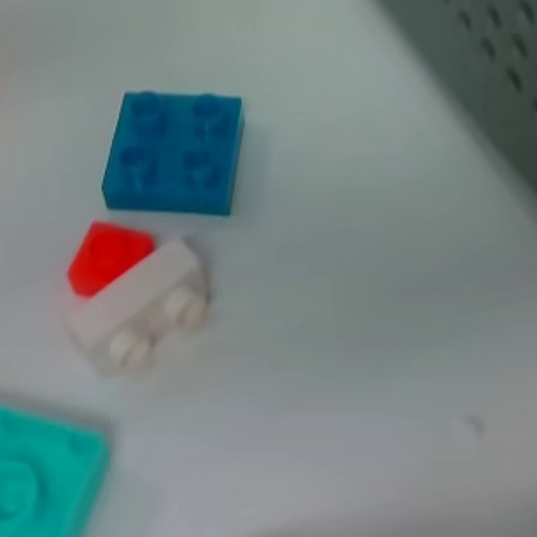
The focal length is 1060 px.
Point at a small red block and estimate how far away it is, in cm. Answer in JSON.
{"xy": [111, 249], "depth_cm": 24.4}
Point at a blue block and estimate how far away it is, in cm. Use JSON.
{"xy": [174, 153], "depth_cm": 26.1}
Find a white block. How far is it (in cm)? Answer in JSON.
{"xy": [158, 299], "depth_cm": 23.4}
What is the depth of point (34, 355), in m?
0.24
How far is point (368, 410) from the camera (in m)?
0.22
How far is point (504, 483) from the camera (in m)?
0.21
